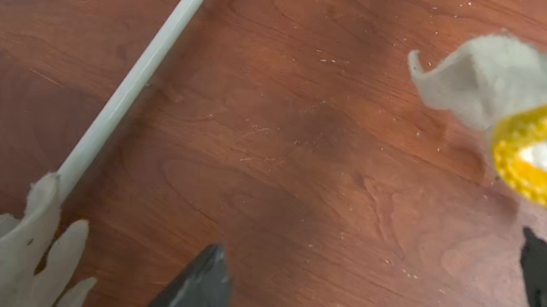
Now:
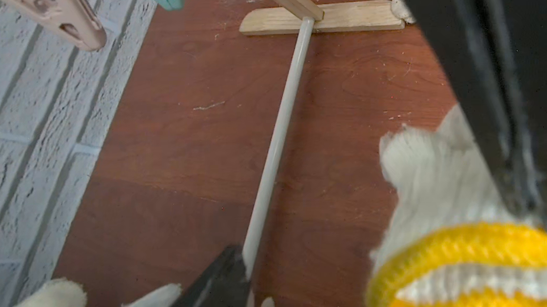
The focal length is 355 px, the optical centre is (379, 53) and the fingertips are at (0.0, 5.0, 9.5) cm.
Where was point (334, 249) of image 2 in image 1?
[201, 189]
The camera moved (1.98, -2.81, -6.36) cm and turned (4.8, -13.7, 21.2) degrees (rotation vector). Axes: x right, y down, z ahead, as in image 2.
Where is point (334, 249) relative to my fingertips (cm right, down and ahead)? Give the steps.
Match in image 1: (201, 189)
Lens distortion: small, but non-square pixels can throw off triangulation
Depth by eye ≈ 33.1 cm
Right of the camera ≈ -4.2 cm
Down from the camera ≈ 17.2 cm
Offset = (right, down, depth) - fingertips = (-4.2, 17.2, 33.1) - (0.0, 5.0, 9.5) = (-4.2, 12.2, 23.6) cm
Would the fingertips close on that exact spot? no
